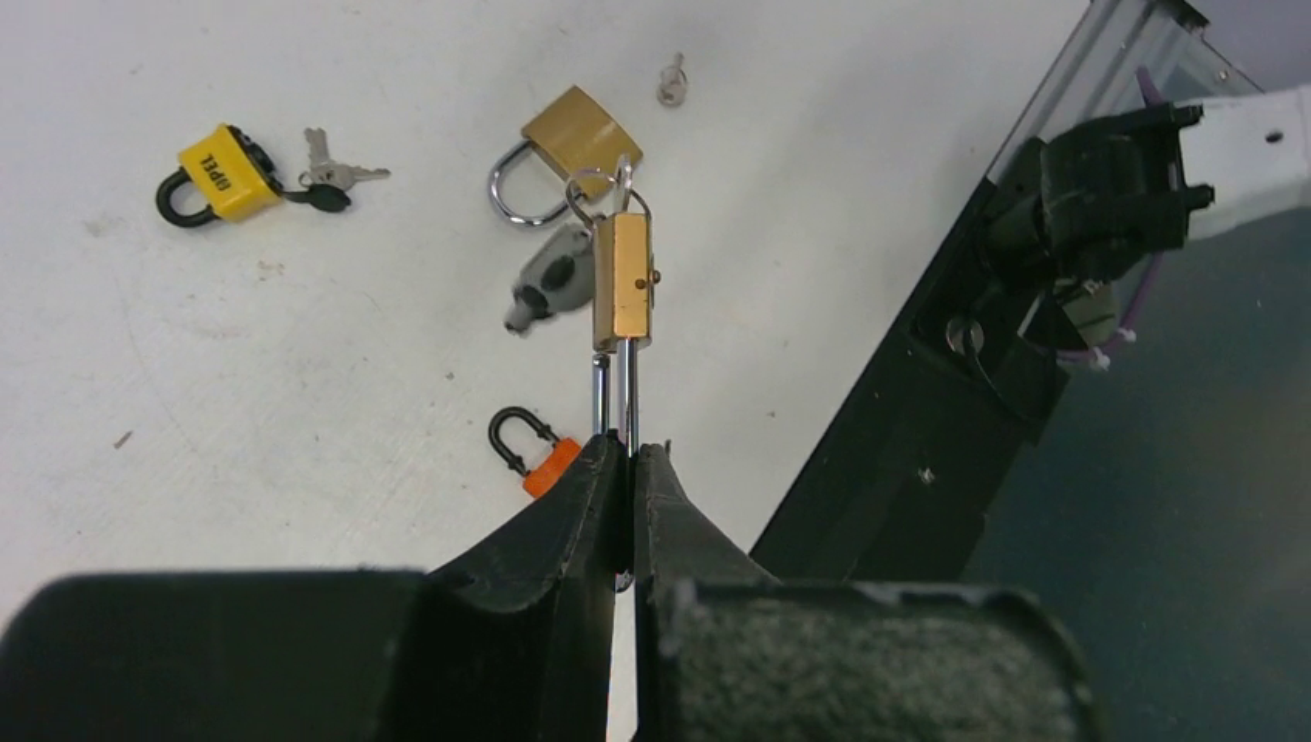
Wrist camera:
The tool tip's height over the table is 28.0 centimetres.
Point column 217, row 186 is 2.5 centimetres above the table.
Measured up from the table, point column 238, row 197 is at 2.4 centimetres.
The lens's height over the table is 42.8 centimetres.
